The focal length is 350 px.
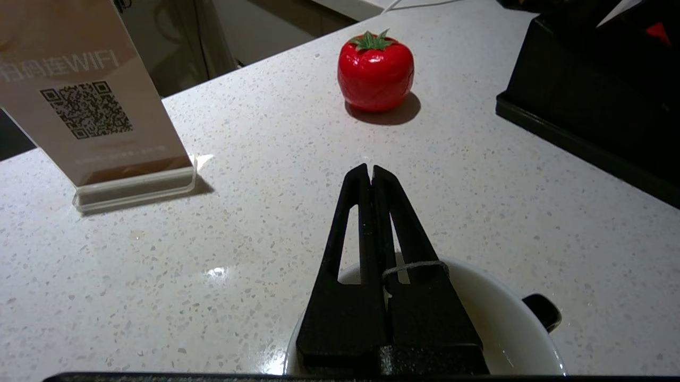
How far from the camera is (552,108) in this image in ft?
0.991

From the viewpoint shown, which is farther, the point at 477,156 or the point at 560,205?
the point at 477,156

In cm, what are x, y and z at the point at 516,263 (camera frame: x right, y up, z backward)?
(12.3, -4.9, -24.4)

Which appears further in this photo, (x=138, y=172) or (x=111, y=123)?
(x=138, y=172)

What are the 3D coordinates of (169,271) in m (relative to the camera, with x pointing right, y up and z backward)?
(-0.124, -0.056, -0.247)

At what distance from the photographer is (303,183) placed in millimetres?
299

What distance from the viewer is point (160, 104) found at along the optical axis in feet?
0.845

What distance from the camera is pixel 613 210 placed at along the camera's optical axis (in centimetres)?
27.1

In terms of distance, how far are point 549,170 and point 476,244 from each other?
0.109 m

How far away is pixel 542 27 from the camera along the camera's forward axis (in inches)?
10.81

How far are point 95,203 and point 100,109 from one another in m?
0.085

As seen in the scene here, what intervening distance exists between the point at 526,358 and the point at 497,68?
1.205 feet

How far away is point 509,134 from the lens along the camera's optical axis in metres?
0.330

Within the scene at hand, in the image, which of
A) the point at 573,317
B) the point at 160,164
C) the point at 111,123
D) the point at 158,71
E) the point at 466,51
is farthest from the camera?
the point at 158,71

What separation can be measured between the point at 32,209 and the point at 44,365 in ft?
0.484

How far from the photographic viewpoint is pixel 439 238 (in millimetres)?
259

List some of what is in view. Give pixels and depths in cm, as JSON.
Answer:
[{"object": "WiFi QR sign", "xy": [90, 106], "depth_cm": 24.7}]

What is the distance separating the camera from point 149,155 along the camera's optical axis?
0.943 feet
